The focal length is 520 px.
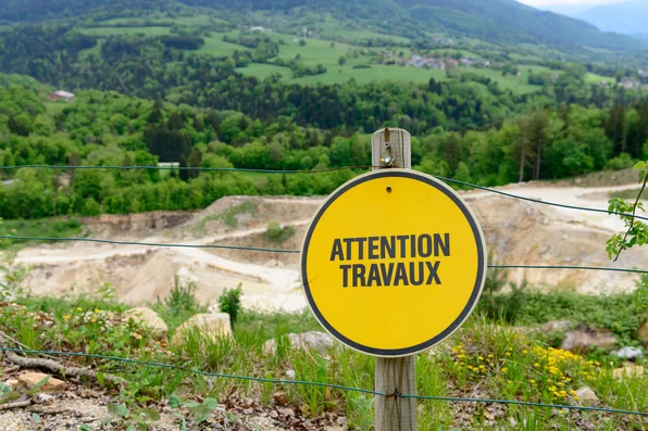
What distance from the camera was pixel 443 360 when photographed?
410cm

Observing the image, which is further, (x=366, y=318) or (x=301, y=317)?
(x=301, y=317)

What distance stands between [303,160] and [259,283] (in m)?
34.2

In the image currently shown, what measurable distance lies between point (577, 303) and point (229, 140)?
63806 mm

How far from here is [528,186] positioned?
3625cm

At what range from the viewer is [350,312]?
2138 mm

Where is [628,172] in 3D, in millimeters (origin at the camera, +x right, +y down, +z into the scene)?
(20497, -2922, 35047)

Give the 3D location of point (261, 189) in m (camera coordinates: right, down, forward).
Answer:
(-6.15, -2.56, 51.21)

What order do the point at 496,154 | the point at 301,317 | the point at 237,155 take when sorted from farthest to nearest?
1. the point at 237,155
2. the point at 496,154
3. the point at 301,317

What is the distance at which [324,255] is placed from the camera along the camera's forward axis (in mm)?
2197

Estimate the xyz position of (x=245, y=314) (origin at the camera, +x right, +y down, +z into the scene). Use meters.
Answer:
(-1.62, 2.03, 10.68)

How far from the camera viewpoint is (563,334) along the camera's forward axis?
1027 centimetres

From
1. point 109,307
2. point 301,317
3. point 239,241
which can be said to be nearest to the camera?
point 109,307

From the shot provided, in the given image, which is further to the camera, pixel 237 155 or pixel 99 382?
pixel 237 155

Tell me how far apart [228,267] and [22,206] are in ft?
95.8

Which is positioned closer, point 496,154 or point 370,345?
point 370,345

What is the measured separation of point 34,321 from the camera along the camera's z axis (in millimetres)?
4158

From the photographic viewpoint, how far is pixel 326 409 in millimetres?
3399

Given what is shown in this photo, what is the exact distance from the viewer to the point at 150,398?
3168mm

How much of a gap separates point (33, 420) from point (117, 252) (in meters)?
30.6

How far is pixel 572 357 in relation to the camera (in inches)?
180

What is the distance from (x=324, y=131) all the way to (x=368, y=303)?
7496cm

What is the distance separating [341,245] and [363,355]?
189 cm
